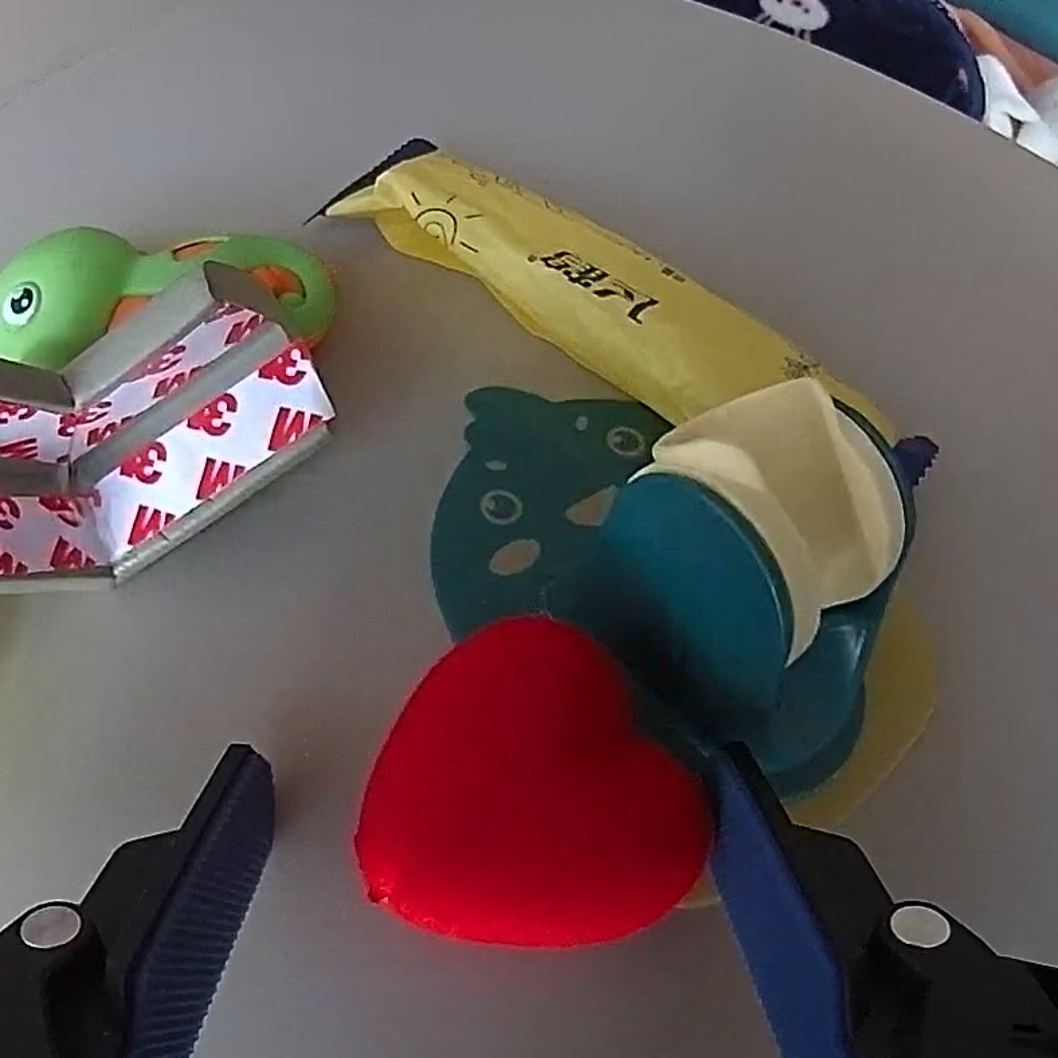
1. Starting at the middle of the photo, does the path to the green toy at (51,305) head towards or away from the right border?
Away from.
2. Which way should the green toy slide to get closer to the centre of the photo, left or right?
Right.
